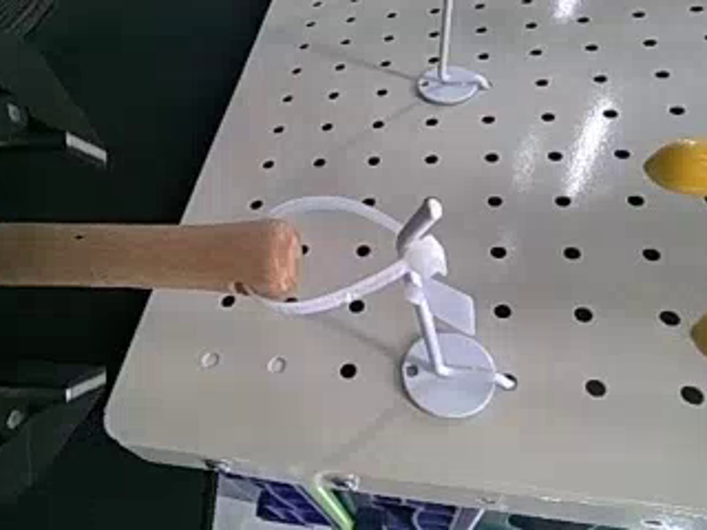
Can you tell if the white peg hook at (454, 387) is more than 10 inches away from the camera?

no

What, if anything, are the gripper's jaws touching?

Nothing visible; the jaws are open

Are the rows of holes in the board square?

No, the holes are round

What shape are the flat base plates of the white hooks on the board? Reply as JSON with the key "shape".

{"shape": "round"}

Where along the depth axis is the surface at (98, 279), counting from the camera, in inches?

Roughly 4.7 inches.

